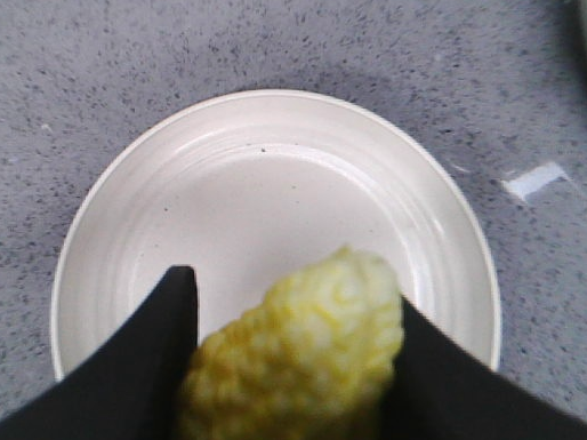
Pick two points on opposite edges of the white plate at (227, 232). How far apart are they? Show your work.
Real size: about 18.3 cm
Opposite edges: (67, 236), (478, 226)
Size in the image = sqrt((478 - 67)^2 + (236 - 226)^2) = 411 px
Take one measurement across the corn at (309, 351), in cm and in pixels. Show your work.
Real size: about 3.1 cm
Opposite edges: (195, 351), (397, 351)
Size in the image = 397 - 195 = 202 px
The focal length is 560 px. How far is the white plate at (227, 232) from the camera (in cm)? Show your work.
Depth = focal length * real size / size in the image = 560 * 18.3 / 411 = 24.9 cm
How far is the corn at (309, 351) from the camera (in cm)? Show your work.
Depth = focal length * real size / size in the image = 560 * 3.1 / 202 = 8.6 cm
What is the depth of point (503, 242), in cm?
27.4
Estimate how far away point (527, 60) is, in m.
0.289
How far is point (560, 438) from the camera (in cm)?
6.2
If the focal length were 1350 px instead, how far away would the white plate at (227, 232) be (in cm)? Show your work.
Depth = focal length * real size / size in the image = 1350 * 18.3 / 411 = 60.1 cm
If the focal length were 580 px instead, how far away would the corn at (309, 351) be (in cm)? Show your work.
Depth = focal length * real size / size in the image = 580 * 3.1 / 202 = 8.9 cm
